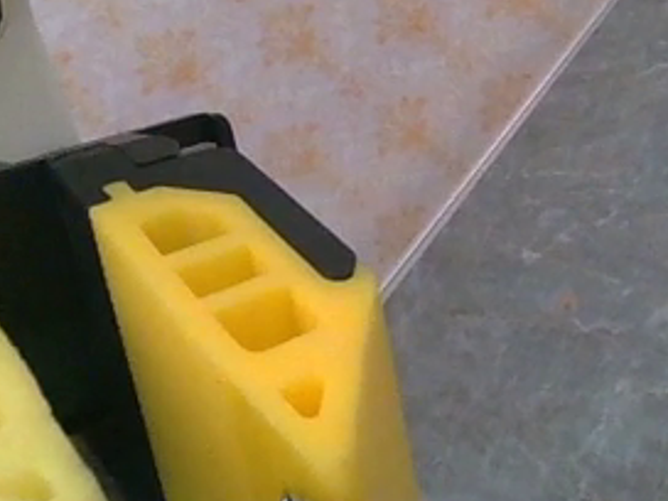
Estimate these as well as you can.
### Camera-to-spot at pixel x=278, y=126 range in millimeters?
Roughly 757 mm

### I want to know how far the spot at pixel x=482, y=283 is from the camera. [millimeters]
Roughly 637 mm

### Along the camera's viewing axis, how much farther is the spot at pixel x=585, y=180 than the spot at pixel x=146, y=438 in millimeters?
Roughly 459 mm

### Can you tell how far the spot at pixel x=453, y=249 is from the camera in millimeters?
Roughly 688 mm

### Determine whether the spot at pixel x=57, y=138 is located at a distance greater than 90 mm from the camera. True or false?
True

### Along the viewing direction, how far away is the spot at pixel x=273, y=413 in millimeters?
Roughly 97 mm

